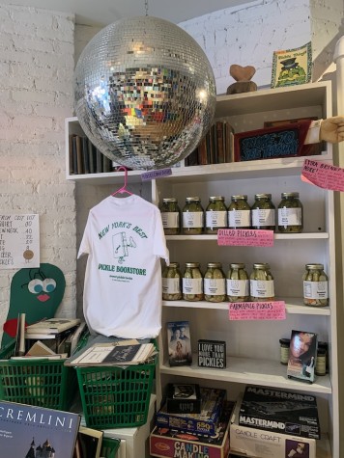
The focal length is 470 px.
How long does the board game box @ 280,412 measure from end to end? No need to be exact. My estimate is 0.3m.
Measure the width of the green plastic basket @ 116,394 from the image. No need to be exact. Around 0.3m, I'd say.
